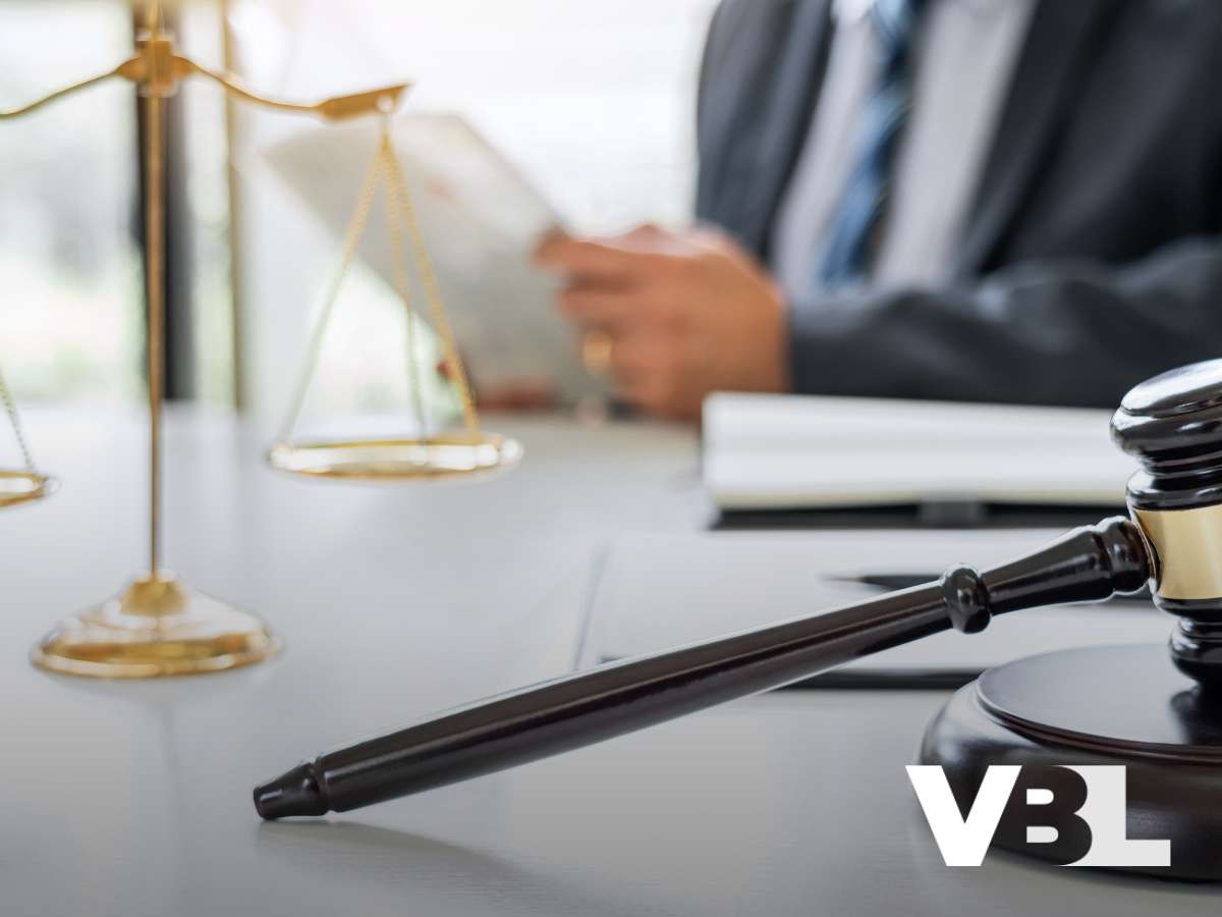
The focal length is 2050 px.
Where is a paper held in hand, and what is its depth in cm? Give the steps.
Location: (454, 237)
Edge pixels: (330, 124), (597, 384)
Size in pixels = √((597 - 330)² + (384 - 124)²) = 373 px
Real size ≈ 22.3 cm
Distance from the camera = focal length × real size / size in pixels = 2050 × 22.3 / 373 = 122.6 cm
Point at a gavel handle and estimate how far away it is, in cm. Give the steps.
Location: (708, 677)
Edge pixels: (262, 805), (1142, 548)
Size in pixels = √((1142 - 262)² + (805 - 548)²) = 917 px
Real size ≈ 23.7 cm
Distance from the camera = focal length × real size / size in pixels = 2050 × 23.7 / 917 = 53.0 cm
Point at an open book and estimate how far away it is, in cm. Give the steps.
Location: (905, 452)
Edge pixels: (704, 448), (1132, 460)
Size in pixels = √((1132 - 704)² + (460 - 448)²) = 428 px
Real size ≈ 20.6 cm
Distance from the camera = focal length × real size / size in pixels = 2050 × 20.6 / 428 = 98.7 cm
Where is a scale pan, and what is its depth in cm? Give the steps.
Location: (397, 457)
Edge pixels: (268, 460), (519, 454)
Size in pixels = √((519 - 268)² + (460 - 454)²) = 251 px
Real size ≈ 9.0 cm
Distance from the camera = focal length × real size / size in pixels = 2050 × 9.0 / 251 = 73.5 cm
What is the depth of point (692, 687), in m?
0.529
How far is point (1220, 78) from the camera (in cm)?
167.9
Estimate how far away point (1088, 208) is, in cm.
170.9
